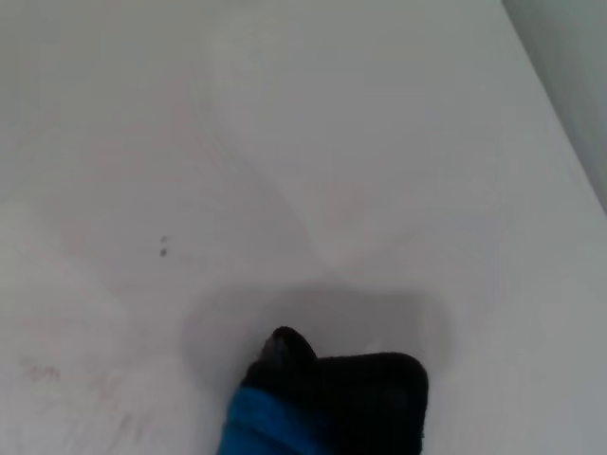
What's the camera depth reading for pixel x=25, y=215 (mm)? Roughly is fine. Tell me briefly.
Depth: 190 mm.
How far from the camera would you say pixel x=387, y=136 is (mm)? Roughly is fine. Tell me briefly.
Roughly 264 mm from the viewpoint.
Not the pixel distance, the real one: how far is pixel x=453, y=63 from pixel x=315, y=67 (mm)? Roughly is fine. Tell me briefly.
Approximately 76 mm.
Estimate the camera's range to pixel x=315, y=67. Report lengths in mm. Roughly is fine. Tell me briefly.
Pixel x=315, y=67 sits about 253 mm away.
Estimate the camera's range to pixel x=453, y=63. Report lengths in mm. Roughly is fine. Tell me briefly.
It's roughly 285 mm from the lens.
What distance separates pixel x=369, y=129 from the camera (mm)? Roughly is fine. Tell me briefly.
261 mm or so.
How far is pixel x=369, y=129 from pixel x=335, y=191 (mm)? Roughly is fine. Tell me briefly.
Roughly 35 mm in a straight line.
